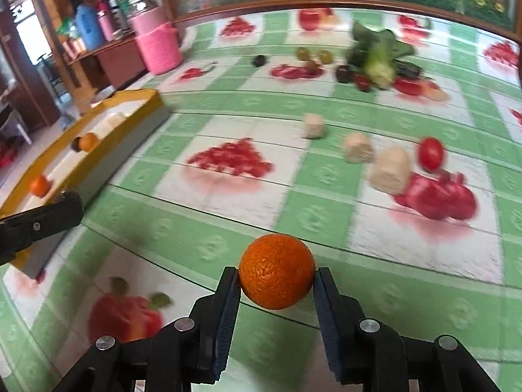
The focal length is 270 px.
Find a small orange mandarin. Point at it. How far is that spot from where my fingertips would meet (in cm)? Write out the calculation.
Where the fingertips would meet: pixel (275, 278), depth ~ 12.9 cm
Small orange mandarin: pixel (277, 277), depth ~ 10.5 cm
Ahead = object depth - fingertip depth = 10.5 - 12.9 = -2.4 cm
Right of the fingertips ~ 0.0 cm
Down from the fingertips ~ -0.7 cm
Straight-line distance = sqrt(ahead**2 + right**2 + down**2) = sqrt((-2.4)**2 + 0.0**2 + (-0.7)**2) = 2.5 cm
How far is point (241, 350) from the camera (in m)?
0.150
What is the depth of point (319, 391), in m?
0.128
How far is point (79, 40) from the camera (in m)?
1.214
